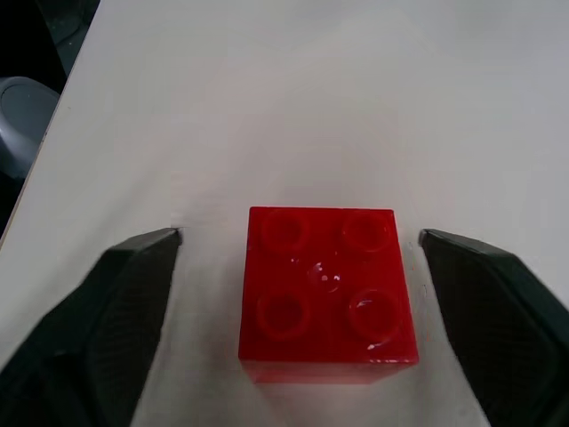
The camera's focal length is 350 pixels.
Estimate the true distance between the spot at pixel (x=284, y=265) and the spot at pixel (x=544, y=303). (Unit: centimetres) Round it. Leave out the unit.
5
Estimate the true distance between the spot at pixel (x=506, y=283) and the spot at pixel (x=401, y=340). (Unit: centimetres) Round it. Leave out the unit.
2
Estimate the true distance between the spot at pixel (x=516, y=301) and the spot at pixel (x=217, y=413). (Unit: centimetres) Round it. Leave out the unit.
7
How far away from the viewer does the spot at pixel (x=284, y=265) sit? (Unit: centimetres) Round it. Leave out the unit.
7
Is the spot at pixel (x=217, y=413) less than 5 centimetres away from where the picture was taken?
no
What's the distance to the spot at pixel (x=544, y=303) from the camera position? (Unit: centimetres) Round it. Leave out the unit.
6
